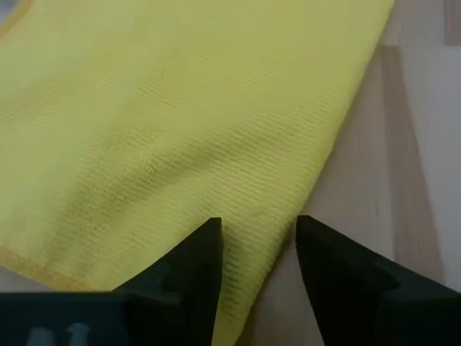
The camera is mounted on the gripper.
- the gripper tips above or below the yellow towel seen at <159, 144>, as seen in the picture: below
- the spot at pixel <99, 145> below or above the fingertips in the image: above
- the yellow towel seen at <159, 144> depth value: 12.6 centimetres
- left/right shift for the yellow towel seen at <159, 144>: 3.8 centimetres left
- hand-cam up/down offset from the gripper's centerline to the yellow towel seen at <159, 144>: 2.4 centimetres up
